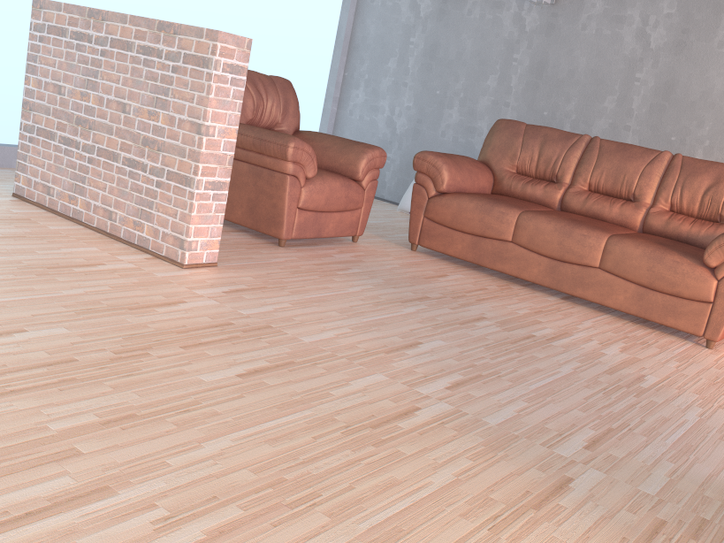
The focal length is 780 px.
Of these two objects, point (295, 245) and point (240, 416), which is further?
point (295, 245)

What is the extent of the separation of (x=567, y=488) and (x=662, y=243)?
2591mm

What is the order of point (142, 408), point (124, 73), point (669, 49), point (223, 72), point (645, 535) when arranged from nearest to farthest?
1. point (645, 535)
2. point (142, 408)
3. point (223, 72)
4. point (124, 73)
5. point (669, 49)

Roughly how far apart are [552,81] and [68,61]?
12.5 ft

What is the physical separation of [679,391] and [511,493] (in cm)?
151

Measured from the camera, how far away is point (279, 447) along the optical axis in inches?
80.7

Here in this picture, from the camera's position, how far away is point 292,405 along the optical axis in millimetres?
2327

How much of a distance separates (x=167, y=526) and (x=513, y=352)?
6.56 ft

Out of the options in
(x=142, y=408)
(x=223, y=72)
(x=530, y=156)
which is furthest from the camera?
(x=530, y=156)

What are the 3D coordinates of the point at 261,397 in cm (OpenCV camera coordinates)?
(-30, 37, 234)

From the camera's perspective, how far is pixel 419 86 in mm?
7038

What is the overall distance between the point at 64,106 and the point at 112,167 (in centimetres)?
49

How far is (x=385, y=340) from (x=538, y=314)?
1.27m

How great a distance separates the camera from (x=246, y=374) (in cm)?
250

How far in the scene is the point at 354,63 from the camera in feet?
24.4

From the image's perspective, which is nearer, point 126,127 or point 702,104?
point 126,127

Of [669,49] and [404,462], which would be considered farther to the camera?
[669,49]

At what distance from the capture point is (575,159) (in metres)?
5.19

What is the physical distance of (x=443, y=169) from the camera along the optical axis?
16.2ft

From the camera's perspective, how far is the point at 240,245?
14.1 ft

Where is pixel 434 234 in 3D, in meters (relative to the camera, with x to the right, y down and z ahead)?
(0.47, -0.23, 5.01)

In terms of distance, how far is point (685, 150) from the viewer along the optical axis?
571cm

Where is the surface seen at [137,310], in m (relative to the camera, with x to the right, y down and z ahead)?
(-0.82, 0.14, 2.89)
